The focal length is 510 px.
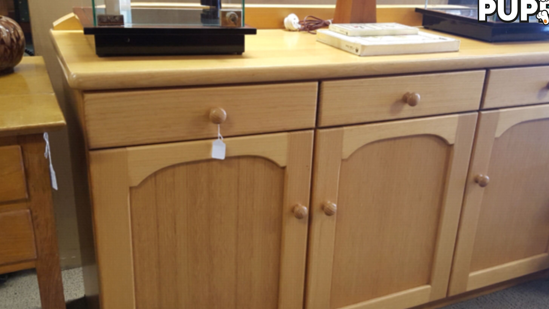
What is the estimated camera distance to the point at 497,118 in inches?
49.2

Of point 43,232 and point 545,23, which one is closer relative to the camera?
point 43,232

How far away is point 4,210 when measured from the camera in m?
0.87

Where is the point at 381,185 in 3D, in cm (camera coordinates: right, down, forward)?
(25, 7, 120)

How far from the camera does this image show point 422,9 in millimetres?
1525

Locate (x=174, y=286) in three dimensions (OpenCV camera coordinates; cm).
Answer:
(-21, 28, 108)

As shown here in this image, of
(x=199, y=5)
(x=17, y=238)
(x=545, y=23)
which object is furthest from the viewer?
(x=545, y=23)

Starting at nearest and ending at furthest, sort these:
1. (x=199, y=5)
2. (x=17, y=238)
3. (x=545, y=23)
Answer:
(x=17, y=238) < (x=199, y=5) < (x=545, y=23)

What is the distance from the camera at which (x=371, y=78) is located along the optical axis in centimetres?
107

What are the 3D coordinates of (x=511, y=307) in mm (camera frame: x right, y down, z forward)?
(715, 461, 1514)

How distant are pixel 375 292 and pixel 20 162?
2.93 ft

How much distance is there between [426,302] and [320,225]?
476mm

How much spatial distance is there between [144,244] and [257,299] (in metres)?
0.31

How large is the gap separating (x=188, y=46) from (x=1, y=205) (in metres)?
0.44

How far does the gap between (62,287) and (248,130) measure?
453mm

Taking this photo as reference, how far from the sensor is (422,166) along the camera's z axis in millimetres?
1226

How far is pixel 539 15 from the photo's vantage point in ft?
4.59

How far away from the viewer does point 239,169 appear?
1.04 meters

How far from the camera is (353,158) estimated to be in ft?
3.73

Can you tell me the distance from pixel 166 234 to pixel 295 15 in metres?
0.73

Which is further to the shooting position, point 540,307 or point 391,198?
point 540,307

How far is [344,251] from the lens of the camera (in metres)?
1.22
